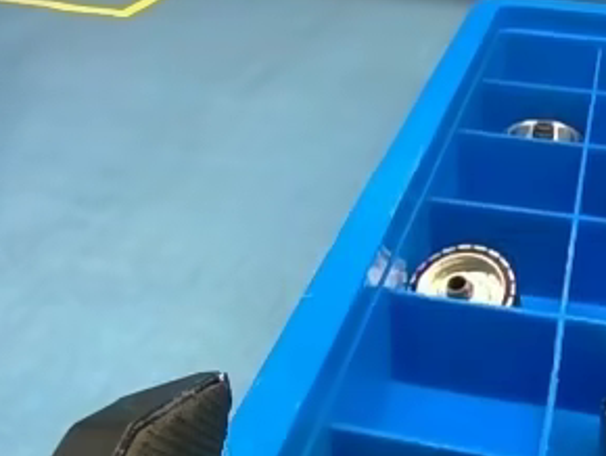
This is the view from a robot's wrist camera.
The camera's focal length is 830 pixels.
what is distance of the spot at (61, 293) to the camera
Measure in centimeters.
31.5 centimeters.
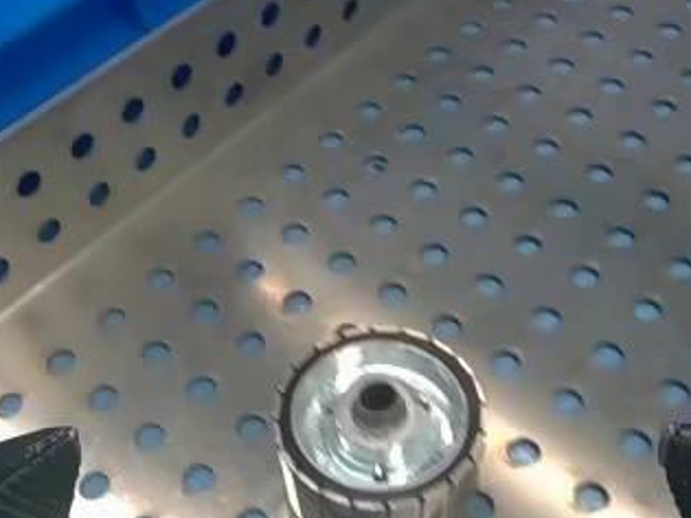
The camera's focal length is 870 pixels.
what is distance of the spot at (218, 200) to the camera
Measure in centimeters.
24.5 centimeters.
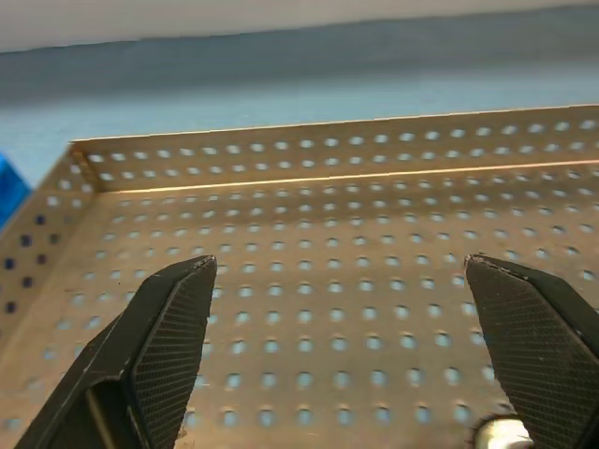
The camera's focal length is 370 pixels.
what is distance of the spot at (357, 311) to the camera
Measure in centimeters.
18.1 centimeters.
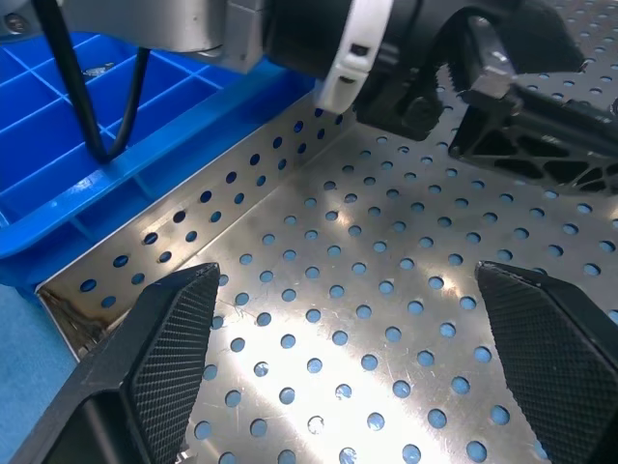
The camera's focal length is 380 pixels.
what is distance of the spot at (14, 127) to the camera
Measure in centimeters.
21.4 centimeters.
